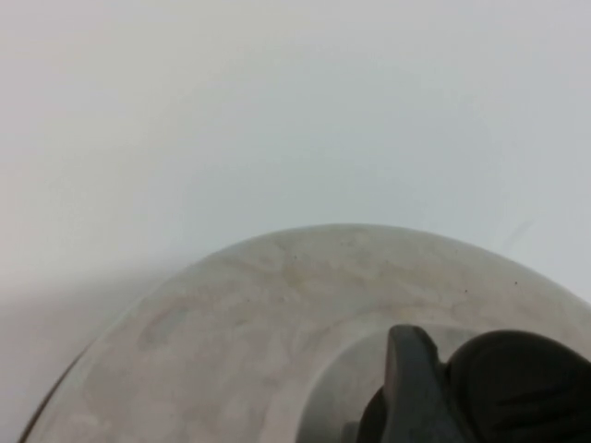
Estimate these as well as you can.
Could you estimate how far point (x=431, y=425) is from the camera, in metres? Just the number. 0.077
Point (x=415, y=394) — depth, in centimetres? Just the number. 8.4
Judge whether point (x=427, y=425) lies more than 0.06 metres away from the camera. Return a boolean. true
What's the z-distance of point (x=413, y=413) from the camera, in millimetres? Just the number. 80
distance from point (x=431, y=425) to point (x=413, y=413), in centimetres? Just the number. 0.4
